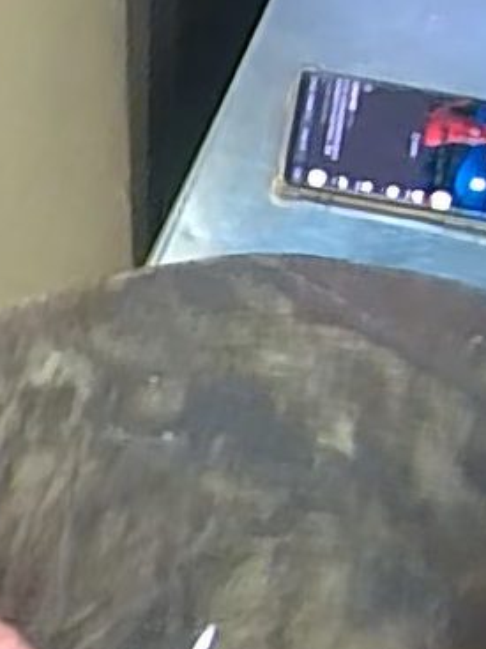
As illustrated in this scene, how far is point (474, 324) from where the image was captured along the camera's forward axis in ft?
1.51

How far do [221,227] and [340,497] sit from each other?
19.2 centimetres

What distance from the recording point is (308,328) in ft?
1.50

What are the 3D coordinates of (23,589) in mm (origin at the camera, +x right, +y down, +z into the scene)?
(-80, 97, 412)

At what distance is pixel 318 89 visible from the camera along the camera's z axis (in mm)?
596

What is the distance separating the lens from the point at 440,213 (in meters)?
0.58

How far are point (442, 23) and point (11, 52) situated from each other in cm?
30.6

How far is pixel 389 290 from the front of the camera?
464mm

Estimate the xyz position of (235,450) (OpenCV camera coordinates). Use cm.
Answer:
(-0.3, 4.8, 43.4)

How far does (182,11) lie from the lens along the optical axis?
32.07 inches

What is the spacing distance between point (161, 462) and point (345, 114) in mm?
244

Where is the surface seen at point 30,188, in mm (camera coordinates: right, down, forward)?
(-176, -113, 919)

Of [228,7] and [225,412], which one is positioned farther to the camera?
[228,7]

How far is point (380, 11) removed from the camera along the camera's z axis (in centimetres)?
63.2

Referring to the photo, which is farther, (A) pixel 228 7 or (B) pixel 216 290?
(A) pixel 228 7

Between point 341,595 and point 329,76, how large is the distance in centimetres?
29.4

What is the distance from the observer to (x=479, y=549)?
423mm

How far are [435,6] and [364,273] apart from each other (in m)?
0.24

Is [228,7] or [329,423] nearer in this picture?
[329,423]

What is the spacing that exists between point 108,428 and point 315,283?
104 mm

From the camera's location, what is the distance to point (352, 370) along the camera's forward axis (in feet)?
1.48
